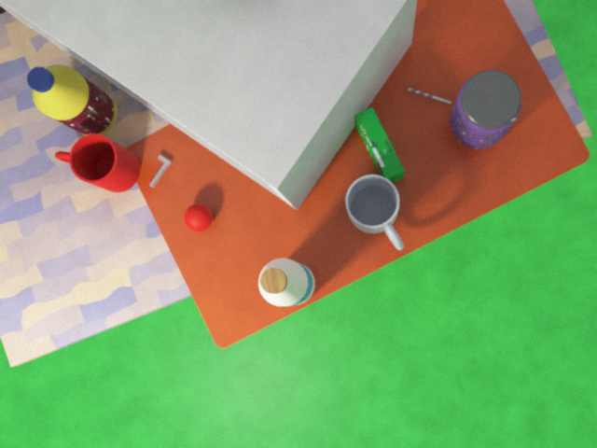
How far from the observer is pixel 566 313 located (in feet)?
5.874

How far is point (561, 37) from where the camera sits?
1842 mm

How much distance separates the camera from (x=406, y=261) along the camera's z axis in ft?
6.015

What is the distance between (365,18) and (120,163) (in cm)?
38.9

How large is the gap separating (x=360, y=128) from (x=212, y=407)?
948 mm

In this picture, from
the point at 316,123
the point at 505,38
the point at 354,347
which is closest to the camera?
the point at 316,123

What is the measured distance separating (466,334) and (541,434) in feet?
0.855

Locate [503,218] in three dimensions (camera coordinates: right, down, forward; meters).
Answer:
(0.448, -0.011, 1.821)

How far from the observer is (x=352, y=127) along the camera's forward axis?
1170 millimetres

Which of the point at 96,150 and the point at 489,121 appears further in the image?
the point at 96,150

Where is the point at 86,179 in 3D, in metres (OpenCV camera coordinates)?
(-0.286, -0.060, 1.122)

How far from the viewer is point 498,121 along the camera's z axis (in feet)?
3.364

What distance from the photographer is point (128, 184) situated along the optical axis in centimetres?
118.8

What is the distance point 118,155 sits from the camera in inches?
43.88

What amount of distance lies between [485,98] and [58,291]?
658 mm

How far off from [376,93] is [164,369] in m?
0.948

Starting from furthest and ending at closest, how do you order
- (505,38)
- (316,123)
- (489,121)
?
(505,38) → (489,121) → (316,123)

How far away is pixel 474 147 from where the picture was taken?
1.149 m

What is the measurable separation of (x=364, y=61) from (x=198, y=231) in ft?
1.192

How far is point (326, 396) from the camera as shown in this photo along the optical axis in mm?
1825

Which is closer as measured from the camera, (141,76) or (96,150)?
(141,76)

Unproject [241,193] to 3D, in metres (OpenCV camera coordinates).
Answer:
(-0.082, -0.044, 1.194)

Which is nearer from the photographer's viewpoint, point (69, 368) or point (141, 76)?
point (141, 76)
